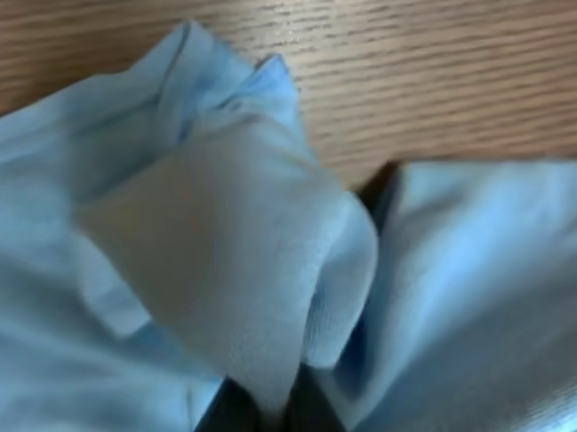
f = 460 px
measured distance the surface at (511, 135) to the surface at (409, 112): 46 millimeters
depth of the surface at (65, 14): 152 millimeters
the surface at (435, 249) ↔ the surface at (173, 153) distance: 108 millimeters
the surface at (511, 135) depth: 190 millimeters
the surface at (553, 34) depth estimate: 181 millimeters
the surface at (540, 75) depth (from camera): 185 millimeters
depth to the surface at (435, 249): 185 millimeters
